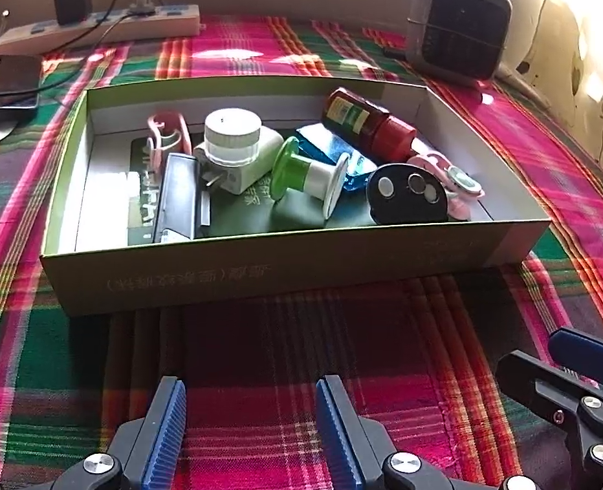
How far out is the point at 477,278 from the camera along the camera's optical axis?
196mm

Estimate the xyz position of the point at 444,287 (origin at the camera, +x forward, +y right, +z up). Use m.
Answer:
(0.187, 0.071, -0.019)

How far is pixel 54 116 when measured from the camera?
0.805 feet

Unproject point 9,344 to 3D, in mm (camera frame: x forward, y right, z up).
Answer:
(125, -116, -38)

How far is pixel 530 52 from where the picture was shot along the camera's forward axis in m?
0.550

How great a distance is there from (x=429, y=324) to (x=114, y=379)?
133 mm

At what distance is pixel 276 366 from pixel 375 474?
0.074m

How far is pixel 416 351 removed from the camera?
0.159 m

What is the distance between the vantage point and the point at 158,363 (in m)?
0.134

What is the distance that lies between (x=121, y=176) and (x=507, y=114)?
40.9 cm

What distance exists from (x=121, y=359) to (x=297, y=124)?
0.191m

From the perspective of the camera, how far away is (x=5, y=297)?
13.9 centimetres

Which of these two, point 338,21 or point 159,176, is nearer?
point 159,176

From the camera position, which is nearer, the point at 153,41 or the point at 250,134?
the point at 250,134

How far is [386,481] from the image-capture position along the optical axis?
0.240 ft

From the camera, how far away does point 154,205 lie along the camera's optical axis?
18.9 cm

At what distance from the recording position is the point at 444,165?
0.758ft

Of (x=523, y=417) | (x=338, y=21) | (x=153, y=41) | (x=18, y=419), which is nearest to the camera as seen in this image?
(x=18, y=419)

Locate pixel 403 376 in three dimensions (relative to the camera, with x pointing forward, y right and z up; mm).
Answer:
(149, 42, -51)

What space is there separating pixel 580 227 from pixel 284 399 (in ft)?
0.898

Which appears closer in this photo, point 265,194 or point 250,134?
point 250,134

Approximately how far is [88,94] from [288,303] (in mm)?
176

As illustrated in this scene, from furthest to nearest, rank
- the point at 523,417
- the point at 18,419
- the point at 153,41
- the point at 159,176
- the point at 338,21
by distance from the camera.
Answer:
the point at 338,21 → the point at 153,41 → the point at 159,176 → the point at 523,417 → the point at 18,419
